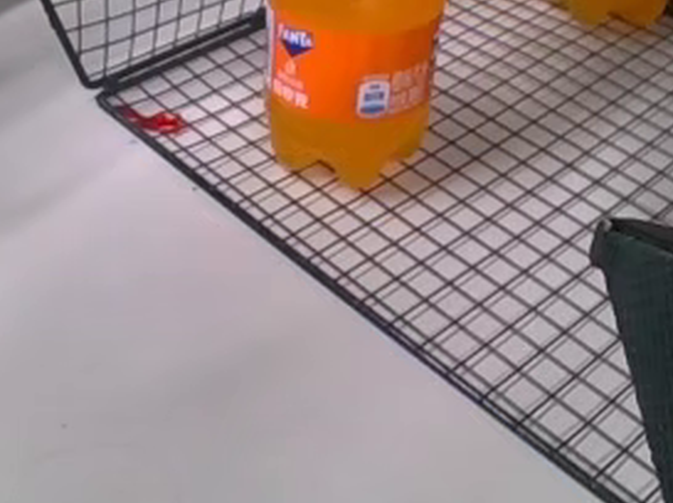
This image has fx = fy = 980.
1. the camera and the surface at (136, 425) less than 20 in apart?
Yes
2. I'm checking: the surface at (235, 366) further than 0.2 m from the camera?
Yes
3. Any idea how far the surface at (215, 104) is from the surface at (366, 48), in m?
0.096
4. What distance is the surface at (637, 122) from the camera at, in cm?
41.7
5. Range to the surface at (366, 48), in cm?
32.3
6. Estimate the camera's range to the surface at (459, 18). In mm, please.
464
